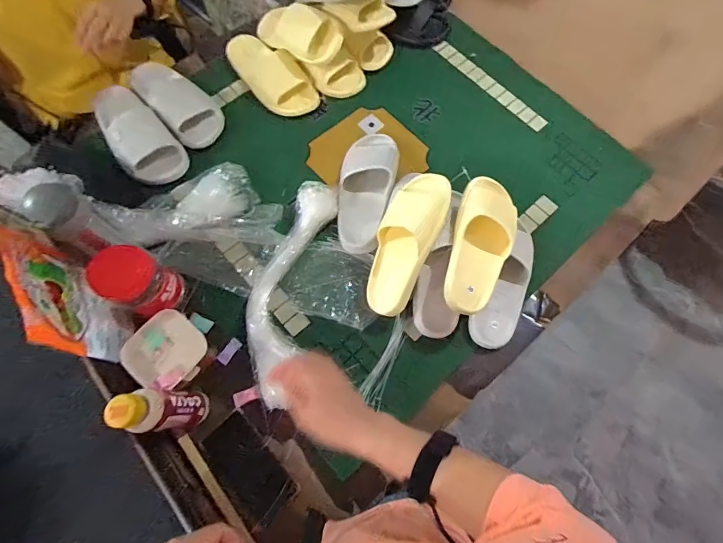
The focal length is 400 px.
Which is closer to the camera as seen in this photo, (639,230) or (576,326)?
(639,230)

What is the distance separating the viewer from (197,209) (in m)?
0.773

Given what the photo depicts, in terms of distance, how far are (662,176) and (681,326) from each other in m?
0.893

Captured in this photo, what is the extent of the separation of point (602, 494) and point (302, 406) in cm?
121.6

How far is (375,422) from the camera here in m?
0.430

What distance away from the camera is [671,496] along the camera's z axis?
1137mm

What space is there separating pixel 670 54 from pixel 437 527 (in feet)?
3.631

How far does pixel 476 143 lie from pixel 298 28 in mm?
453

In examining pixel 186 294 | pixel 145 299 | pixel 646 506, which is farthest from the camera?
pixel 646 506

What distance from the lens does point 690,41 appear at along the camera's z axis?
0.846 m

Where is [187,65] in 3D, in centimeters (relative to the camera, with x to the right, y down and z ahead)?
(-39.9, -48.3, 100.4)

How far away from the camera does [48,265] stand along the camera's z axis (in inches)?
24.37

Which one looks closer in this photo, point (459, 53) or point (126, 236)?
point (126, 236)

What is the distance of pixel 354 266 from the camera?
75.4cm

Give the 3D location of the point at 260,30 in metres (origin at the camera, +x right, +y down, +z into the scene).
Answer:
(-0.222, -0.544, 0.948)

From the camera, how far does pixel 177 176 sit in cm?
88.4

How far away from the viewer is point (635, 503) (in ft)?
3.757

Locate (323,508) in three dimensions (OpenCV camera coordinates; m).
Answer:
(-0.054, 0.362, 0.629)

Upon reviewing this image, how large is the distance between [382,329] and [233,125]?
1.854 ft

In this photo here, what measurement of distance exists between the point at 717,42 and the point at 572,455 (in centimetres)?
116.6

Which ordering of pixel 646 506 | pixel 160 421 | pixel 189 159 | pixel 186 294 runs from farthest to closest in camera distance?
pixel 646 506, pixel 189 159, pixel 186 294, pixel 160 421

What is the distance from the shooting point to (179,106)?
88.7 cm

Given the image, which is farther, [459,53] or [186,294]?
[459,53]
